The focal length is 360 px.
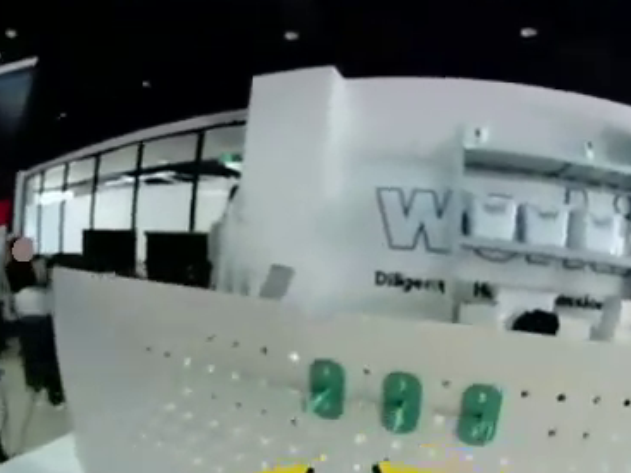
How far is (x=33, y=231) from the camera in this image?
488.0 centimetres

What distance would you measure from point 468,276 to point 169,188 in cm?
345.9

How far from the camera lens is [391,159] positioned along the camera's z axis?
2.75 metres

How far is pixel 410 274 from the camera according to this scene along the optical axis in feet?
8.69

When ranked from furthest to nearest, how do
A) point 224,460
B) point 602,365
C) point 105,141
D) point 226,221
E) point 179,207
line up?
point 105,141 > point 179,207 > point 226,221 > point 224,460 > point 602,365

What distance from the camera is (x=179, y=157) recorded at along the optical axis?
4.13 metres

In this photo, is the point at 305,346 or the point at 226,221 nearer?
the point at 305,346

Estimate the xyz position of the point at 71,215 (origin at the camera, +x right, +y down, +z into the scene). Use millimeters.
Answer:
(-3865, -486, 4860)

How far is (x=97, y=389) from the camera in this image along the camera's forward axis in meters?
0.35

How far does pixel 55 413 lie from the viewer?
1855mm

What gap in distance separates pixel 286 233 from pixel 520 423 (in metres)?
2.62

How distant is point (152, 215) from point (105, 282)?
4362 millimetres

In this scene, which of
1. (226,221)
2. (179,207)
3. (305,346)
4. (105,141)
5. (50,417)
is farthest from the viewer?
(105,141)

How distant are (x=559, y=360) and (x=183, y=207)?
168.43 inches

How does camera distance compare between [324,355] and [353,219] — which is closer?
[324,355]

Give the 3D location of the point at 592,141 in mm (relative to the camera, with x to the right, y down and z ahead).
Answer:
(2039, -818, 2112)

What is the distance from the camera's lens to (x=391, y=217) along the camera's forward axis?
2.73m

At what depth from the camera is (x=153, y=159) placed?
14.089ft

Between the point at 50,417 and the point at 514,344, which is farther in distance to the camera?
the point at 50,417

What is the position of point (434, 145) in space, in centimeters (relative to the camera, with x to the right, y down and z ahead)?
(88.1, -71.5, 261.8)

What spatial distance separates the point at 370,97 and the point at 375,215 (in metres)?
1.00

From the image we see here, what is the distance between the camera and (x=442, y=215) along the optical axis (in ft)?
8.45

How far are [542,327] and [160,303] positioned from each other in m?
2.17
